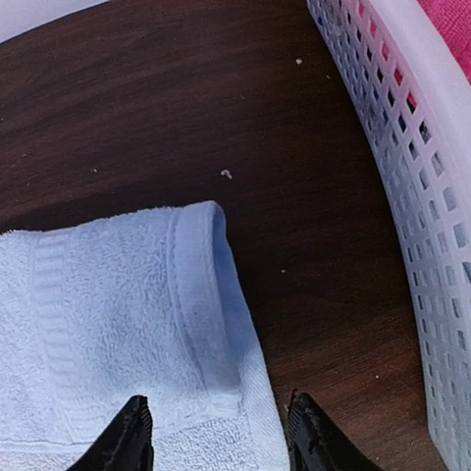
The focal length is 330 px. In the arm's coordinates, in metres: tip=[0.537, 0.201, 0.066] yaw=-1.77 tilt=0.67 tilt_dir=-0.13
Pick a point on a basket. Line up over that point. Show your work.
Basket: pixel (438, 154)
Spot straight below the gripper: (223, 397)
Error right in the picture ≈ 0.065 m
Error up in the picture ≈ 0.069 m
Picture right, in the arm's axes = (cos(yaw), sin(yaw)) = (cos(-1.77), sin(-1.77)) = (-0.198, -0.980)
Picture up, in the arm's axes = (-sin(yaw), cos(yaw)) = (0.980, -0.198)
Move = error right × picture right + error up × picture up = 0.065 × (-0.198, -0.980) + 0.069 × (0.980, -0.198) = (0.055, -0.077) m
Target = tip + move = (0.537, 0.201) + (0.055, -0.077) = (0.592, 0.124) m
Distance to move = √(0.055² + (-0.077)²) = 0.095 m
Already lined up (within 0.02 m)? 0.095 ≥ 0.02, so no
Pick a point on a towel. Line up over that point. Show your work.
Towel: pixel (29, 333)
Spot straight below the gripper: (223, 397)
Error right in the picture ≈ -0.090 m
Error up in the picture ≈ 0.020 m
Picture right, in the arm's axes = (cos(yaw), sin(yaw)) = (cos(-1.77), sin(-1.77)) = (-0.198, -0.980)
Picture up, in the arm's axes = (-sin(yaw), cos(yaw)) = (0.980, -0.198)
Move = error right × picture right + error up × picture up = -0.090 × (-0.198, -0.980) + 0.020 × (0.980, -0.198) = (0.037, 0.084) m
Target = tip + move = (0.537, 0.201) + (0.037, 0.084) = (0.574, 0.285) m
Distance to move = √(0.037² + 0.084²) = 0.092 m
Already lined up (within 0.02 m)? 0.092 ≥ 0.02, so no
